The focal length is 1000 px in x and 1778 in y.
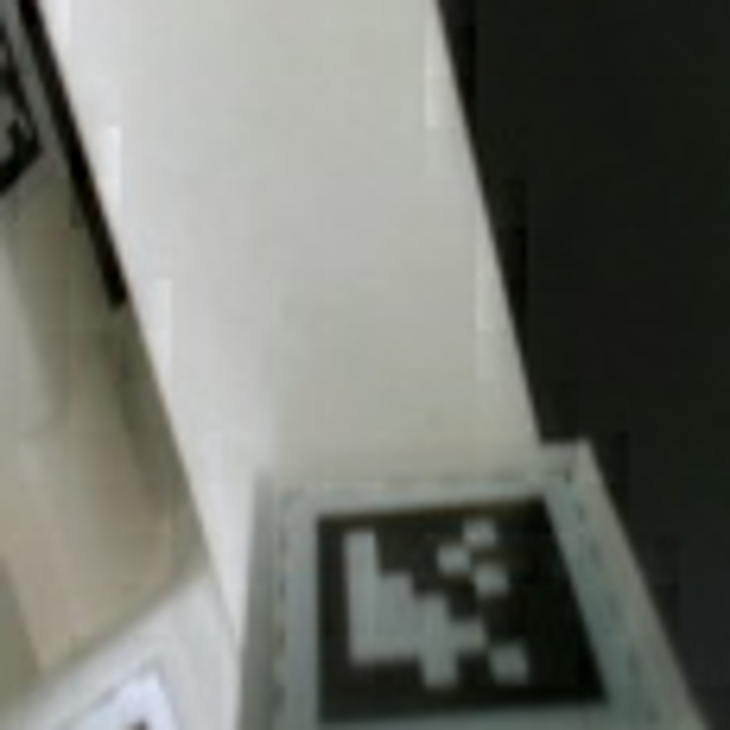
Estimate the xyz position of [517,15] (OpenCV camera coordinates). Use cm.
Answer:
(2.7, -3.5, 18.0)

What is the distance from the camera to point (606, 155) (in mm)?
184

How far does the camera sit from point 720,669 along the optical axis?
0.661ft

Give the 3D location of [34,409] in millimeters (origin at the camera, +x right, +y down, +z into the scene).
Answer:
(-55, 4, 167)

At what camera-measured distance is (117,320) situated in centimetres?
18.3

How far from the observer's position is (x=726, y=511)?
196 millimetres

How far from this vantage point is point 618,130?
183 mm

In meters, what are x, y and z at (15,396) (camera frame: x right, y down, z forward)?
(-0.058, 0.003, 0.167)

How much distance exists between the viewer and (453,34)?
181mm

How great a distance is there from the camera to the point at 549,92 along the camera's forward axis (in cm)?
18.2

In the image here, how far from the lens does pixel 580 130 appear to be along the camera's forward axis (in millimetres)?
183

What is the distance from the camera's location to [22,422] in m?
0.167
